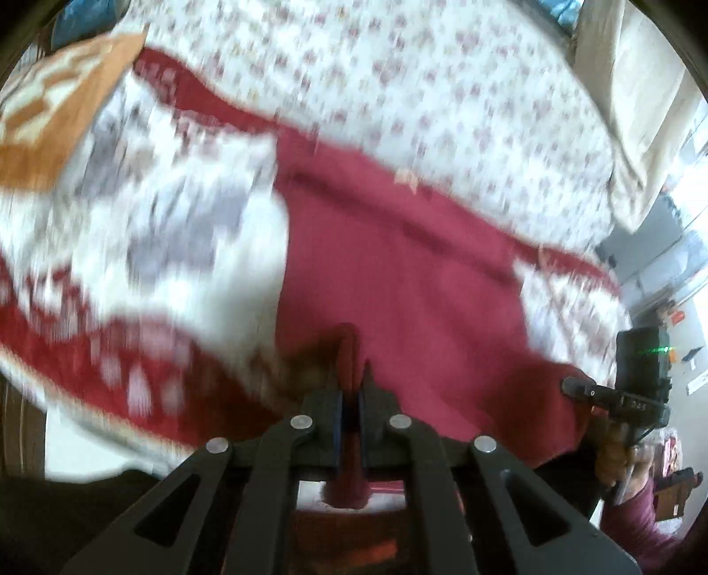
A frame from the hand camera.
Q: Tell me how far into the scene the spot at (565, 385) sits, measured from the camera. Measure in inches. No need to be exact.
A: The distance from the camera to the spot at (565, 385) is 8 in.
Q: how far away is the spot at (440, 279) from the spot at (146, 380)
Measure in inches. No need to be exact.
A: From the spot at (146, 380) to the spot at (440, 279) it is 12 in.
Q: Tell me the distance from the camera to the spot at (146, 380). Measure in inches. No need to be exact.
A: The camera depth at the spot at (146, 380) is 6 in.
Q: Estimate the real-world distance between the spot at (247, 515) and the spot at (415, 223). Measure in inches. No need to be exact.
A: The vector from the spot at (247, 515) to the spot at (415, 223) has a length of 13 in.
